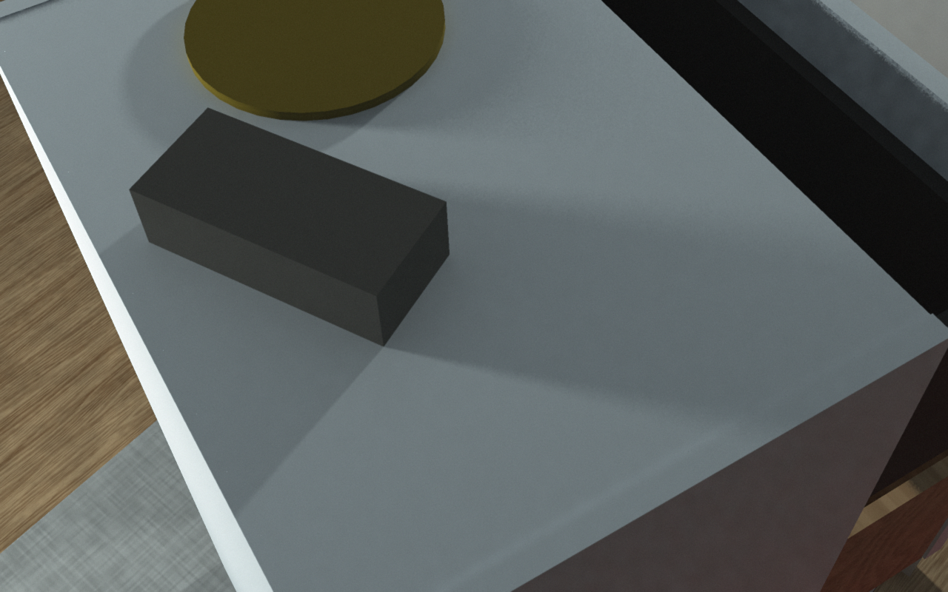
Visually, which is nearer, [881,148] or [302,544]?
[302,544]

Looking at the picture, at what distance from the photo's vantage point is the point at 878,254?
0.49 meters

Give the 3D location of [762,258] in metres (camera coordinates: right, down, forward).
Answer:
(0.092, -0.012, 0.375)

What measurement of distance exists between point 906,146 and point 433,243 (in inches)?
8.28

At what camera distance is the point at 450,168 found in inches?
15.84

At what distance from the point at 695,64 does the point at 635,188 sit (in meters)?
0.18

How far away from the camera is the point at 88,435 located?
1810 mm

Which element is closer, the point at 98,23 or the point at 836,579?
the point at 98,23

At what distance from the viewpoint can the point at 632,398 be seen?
13.56 inches

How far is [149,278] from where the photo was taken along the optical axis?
0.38m

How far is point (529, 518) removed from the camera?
322 mm

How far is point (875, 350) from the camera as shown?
352mm

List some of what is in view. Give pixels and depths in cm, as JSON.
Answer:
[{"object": "block", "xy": [294, 223], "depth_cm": 35.5}]

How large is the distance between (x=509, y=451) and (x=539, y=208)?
93mm

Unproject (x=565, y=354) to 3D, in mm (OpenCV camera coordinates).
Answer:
(28, 18, 354)

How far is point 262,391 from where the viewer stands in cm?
34.9

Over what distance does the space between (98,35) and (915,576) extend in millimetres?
1498
